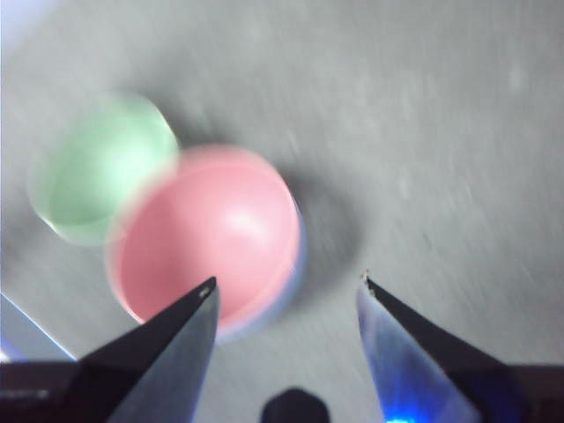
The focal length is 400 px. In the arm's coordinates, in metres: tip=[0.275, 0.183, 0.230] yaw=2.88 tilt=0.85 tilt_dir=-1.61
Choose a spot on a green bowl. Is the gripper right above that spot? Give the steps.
Green bowl: pixel (101, 167)
Spot straight below the gripper: (349, 356)
Gap right in the picture ≈ -0.266 m
Gap up in the picture ≈ 0.203 m
Picture right, in the arm's axes = (cos(yaw), sin(yaw)) = (cos(2.88), sin(2.88)) = (-0.966, 0.259)
Picture up, in the arm's axes = (-sin(yaw), cos(yaw)) = (-0.259, -0.966)
Move = gap right * picture right + gap up * picture up = -0.266 * (-0.966, 0.259) + 0.203 * (-0.259, -0.966) = (0.204, -0.265) m
New position = tip + move = (0.275, 0.183) + (0.204, -0.265) = (0.479, -0.082) m
Distance to move = sqrt(0.204^2 + (-0.265)^2) = 0.334 m
Lined up (within 0.02 m)? 0.334 >= 0.02, so no
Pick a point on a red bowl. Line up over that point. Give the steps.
Red bowl: pixel (211, 234)
Spot straight below the gripper: (349, 356)
Gap right in the picture ≈ -0.126 m
Gap up in the picture ≈ 0.112 m
Picture right, in the arm's axes = (cos(yaw), sin(yaw)) = (cos(2.88), sin(2.88)) = (-0.966, 0.259)
Picture up, in the arm's axes = (-sin(yaw), cos(yaw)) = (-0.259, -0.966)
Move = gap right * picture right + gap up * picture up = -0.126 * (-0.966, 0.259) + 0.112 * (-0.259, -0.966) = (0.093, -0.141) m
New position = tip + move = (0.275, 0.183) + (0.093, -0.141) = (0.368, 0.042) m
Distance to move = sqrt(0.093^2 + (-0.141)^2) = 0.169 m
Lined up already (within 0.02 m)? 0.169 >= 0.02, so no
